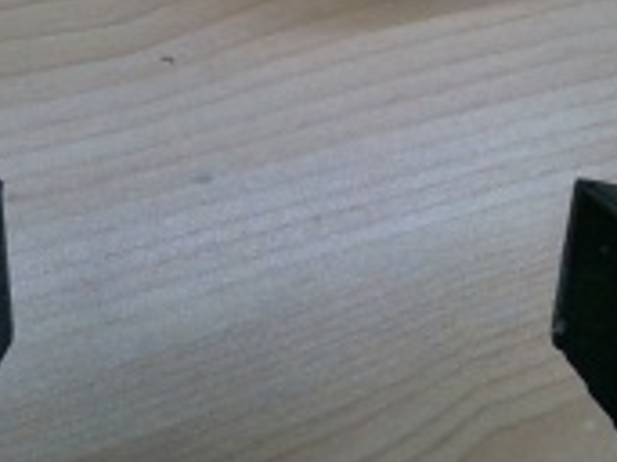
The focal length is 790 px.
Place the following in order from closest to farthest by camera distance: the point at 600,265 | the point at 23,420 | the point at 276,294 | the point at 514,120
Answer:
the point at 600,265 < the point at 23,420 < the point at 276,294 < the point at 514,120

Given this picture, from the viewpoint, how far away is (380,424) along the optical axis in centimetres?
14.5

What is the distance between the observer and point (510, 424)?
151mm

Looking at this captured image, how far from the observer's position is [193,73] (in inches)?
6.65

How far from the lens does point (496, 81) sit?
18.6 centimetres

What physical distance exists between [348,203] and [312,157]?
1.3cm

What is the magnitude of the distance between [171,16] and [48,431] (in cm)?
9.5

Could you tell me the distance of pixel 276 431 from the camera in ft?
0.46

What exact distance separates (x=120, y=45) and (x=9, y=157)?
37 mm

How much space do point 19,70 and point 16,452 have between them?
7.9cm

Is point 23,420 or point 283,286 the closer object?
point 23,420

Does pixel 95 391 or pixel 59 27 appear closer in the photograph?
pixel 95 391

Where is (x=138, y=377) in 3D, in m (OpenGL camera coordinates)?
(-0.030, -0.026, -0.138)

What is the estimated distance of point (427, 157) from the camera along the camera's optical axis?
173 millimetres

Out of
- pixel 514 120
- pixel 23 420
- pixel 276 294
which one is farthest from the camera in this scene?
pixel 514 120

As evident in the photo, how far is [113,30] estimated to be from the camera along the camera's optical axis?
16.9 cm

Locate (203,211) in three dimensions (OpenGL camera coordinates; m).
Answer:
(-0.021, 0.004, -0.155)

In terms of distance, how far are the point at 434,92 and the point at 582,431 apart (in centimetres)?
7.7

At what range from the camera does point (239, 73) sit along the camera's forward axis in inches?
6.76

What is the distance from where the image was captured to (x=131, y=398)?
0.447 ft

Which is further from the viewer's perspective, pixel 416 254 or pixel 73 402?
pixel 416 254

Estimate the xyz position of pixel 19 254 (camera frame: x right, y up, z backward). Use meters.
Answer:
(-0.054, -0.005, -0.143)

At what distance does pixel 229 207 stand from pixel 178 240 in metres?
0.01
